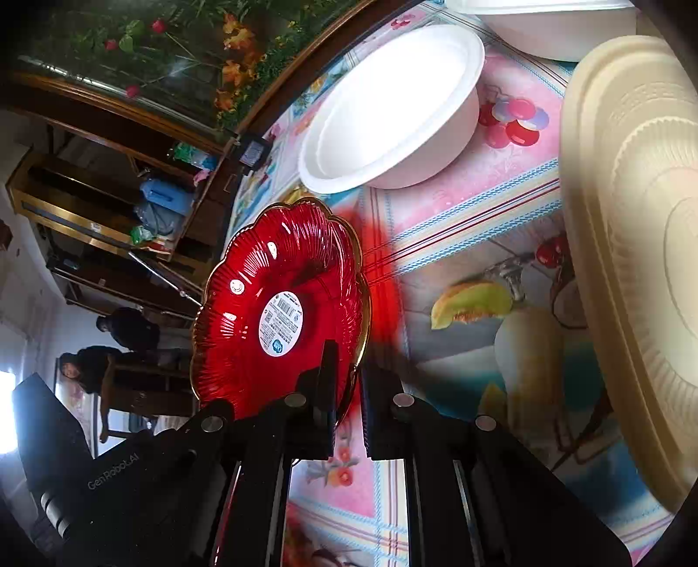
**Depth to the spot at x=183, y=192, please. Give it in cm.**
~129.5 cm

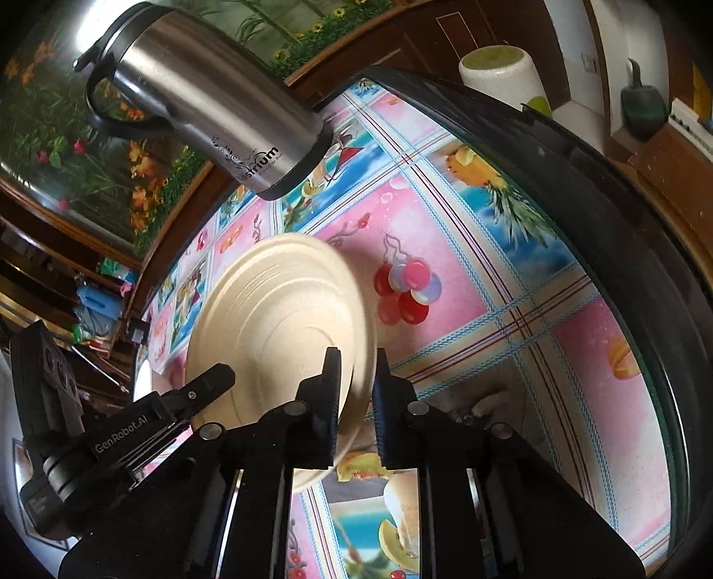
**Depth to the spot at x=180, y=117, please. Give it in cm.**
~18.3 cm

